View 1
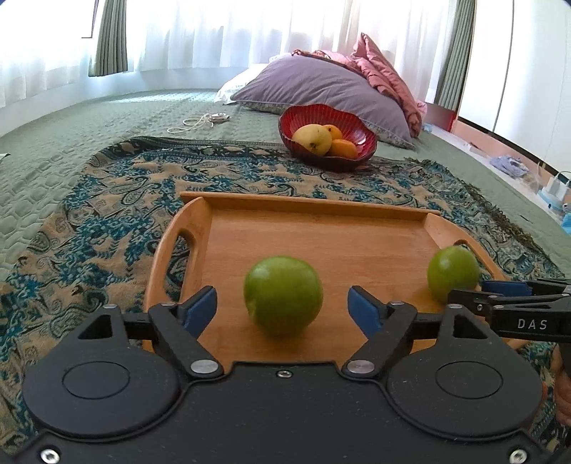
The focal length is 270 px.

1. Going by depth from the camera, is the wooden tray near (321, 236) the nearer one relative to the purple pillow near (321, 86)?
yes
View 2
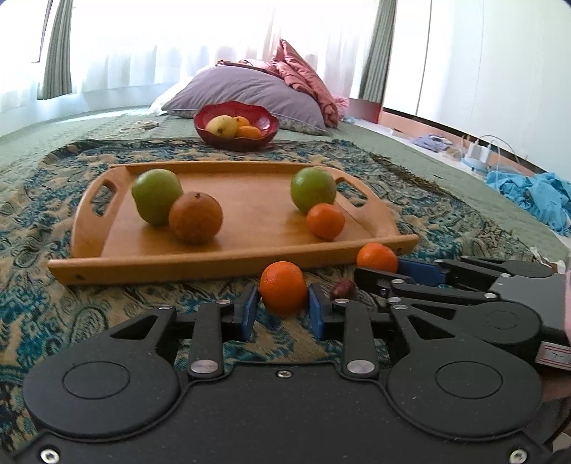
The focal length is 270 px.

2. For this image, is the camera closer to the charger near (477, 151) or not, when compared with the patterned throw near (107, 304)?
no
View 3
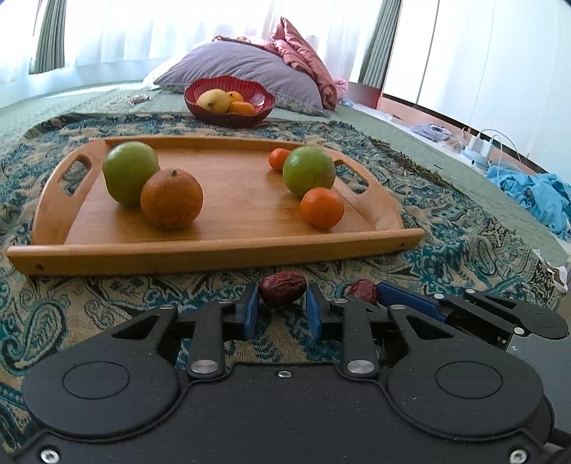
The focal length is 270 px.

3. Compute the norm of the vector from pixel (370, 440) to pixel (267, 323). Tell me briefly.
It's about 0.125 m.
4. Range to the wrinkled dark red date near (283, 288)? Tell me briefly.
0.150 m.
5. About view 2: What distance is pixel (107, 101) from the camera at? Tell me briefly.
I'd say 1.305 m.
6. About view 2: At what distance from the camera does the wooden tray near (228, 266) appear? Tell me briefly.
About 0.211 m.
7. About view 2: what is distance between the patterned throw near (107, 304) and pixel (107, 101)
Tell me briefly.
The distance is about 1.739 m.
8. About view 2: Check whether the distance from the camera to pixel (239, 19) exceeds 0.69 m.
yes
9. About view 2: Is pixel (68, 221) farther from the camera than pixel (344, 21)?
no
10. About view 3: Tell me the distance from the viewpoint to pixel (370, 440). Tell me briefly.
About 0.036 m from the camera.
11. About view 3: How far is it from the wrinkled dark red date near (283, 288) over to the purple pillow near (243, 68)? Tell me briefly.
approx 0.963 m
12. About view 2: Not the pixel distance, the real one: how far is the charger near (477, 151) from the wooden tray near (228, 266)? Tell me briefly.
Roughly 1.100 m in a straight line.
